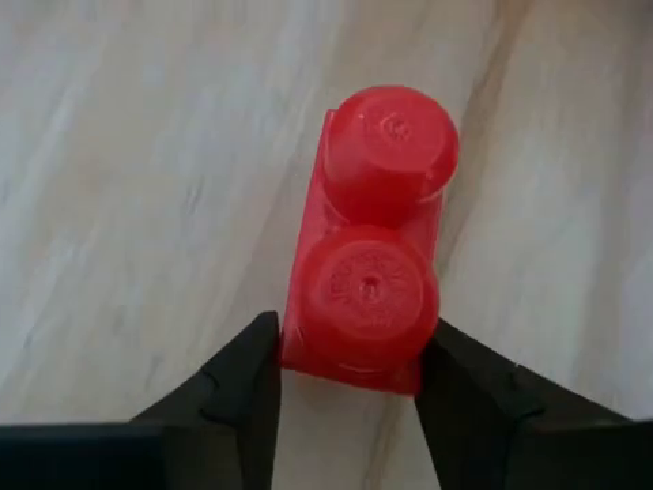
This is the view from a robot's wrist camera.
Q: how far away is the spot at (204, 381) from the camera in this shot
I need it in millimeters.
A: 69
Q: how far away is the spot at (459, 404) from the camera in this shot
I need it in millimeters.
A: 76
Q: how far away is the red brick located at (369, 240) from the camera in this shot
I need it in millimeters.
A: 82
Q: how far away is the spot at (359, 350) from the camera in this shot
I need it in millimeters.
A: 79
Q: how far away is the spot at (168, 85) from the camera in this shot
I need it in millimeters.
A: 135
